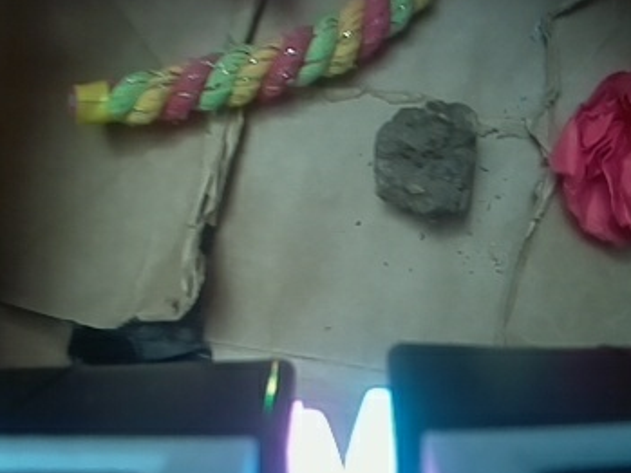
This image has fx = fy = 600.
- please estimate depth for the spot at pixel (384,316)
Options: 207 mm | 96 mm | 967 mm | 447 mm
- 207 mm
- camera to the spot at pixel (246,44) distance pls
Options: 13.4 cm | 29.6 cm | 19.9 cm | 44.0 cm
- 19.9 cm
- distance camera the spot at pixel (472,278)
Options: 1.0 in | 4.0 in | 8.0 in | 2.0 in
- 8.0 in
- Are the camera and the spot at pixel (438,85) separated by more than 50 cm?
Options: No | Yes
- No
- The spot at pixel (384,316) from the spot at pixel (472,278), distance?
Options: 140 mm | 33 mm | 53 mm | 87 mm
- 33 mm
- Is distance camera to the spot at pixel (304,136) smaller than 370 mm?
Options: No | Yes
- Yes
